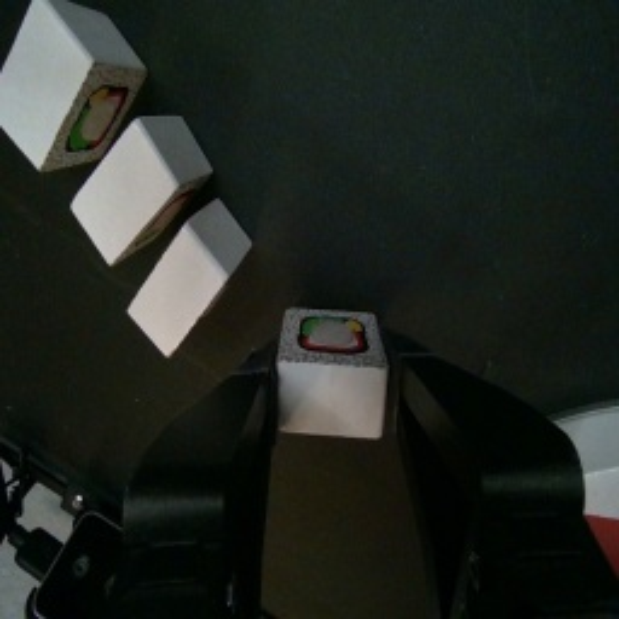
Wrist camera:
Determine the additional camera distance of pixel (276,247) over pixel (293,22). [inches]
Around 0.9in
So how far away from us is pixel (240,301) in this picture? [inches]
Around 6.8in
What distance is pixel (151,151) from the camera at? [inches]
Around 4.8in
Tell me if pixel (417,151) is beyond 4in from the camera. Reply YES or NO.
YES
How far is pixel (322,240) from me, looking through this camera? [inches]
Around 6.3in
Find the distance between pixel (479,175) and the camera. [inches]
Around 5.8in
